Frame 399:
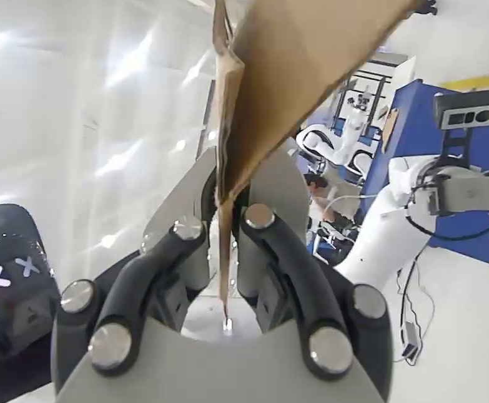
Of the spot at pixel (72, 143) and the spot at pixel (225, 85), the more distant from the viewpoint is the spot at pixel (72, 143).
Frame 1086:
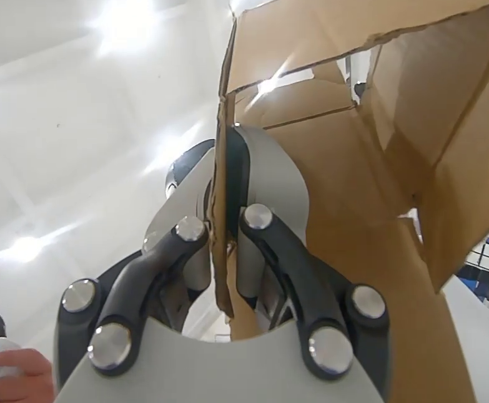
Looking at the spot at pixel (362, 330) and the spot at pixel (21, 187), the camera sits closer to the spot at pixel (362, 330).
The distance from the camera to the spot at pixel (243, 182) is 0.10 m.
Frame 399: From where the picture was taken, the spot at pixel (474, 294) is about 1.84 m away.
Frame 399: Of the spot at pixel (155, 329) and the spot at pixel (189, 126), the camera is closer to the spot at pixel (155, 329).
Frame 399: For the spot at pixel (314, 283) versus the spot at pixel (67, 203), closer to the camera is the spot at pixel (314, 283).
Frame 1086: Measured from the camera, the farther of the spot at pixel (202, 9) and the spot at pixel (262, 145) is the spot at pixel (202, 9).
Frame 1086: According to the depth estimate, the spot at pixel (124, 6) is 3.19 m from the camera.
